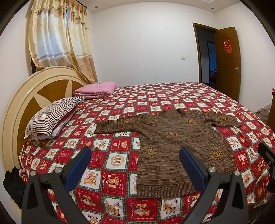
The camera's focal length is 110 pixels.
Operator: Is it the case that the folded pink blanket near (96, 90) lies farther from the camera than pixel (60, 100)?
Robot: Yes.
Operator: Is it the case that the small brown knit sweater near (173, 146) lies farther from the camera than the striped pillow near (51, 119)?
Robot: No.
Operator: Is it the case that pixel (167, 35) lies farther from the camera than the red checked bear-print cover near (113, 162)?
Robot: Yes.
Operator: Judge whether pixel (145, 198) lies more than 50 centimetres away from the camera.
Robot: No.
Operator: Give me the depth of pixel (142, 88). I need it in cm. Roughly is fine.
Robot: Approximately 138 centimetres.
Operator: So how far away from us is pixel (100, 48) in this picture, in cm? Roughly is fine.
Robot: I'd say 192 centimetres.
